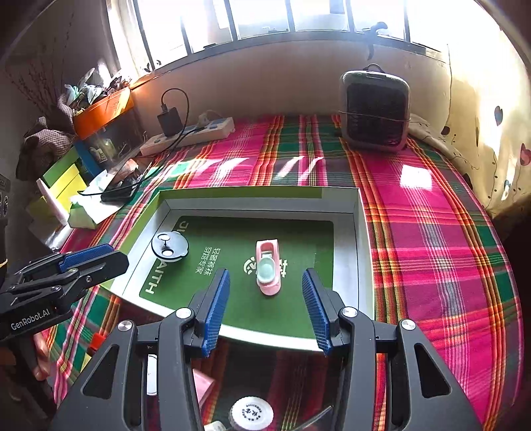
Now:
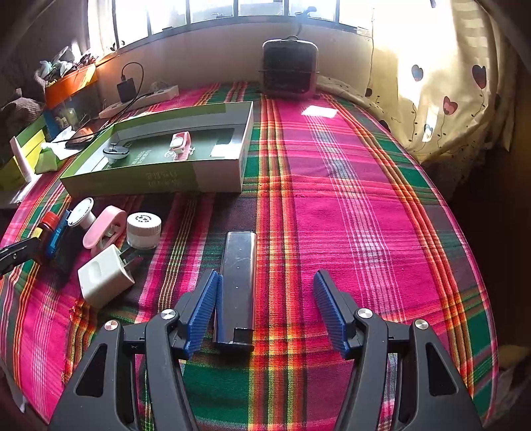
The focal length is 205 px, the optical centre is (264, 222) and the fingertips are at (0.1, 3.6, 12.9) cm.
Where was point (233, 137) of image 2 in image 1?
[336, 243]
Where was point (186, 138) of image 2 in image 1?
[276, 257]
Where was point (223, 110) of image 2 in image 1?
[317, 196]
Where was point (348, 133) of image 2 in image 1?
[453, 223]
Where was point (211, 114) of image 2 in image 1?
[301, 198]
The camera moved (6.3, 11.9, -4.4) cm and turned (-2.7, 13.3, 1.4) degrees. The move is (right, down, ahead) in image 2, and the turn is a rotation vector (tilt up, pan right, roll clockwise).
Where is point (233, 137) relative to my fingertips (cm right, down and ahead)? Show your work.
In image 1: (336, 243)
Lens distortion: too large to triangulate
Estimated depth ≈ 24.2 cm
Right of the camera ≈ -3.9 cm
Down from the camera ≈ -10.8 cm
From the fingertips = (right, down, depth) - fingertips = (-3.9, -10.8, 24.2) - (0.1, 3.6, 12.9) = (-4.0, -14.4, 11.3) cm
Would closing now pinch that exact spot? no
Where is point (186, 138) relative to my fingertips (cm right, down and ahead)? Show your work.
In image 1: (276, 257)
Lens distortion: too large to triangulate
Estimated depth ≈ 21.0 cm
Right of the camera ≈ -9.0 cm
Down from the camera ≈ -9.8 cm
From the fingertips = (right, down, depth) - fingertips = (-9.0, -9.8, 21.0) - (0.1, 3.6, 12.9) = (-9.1, -13.4, 8.1) cm
Would closing now pinch that exact spot? no
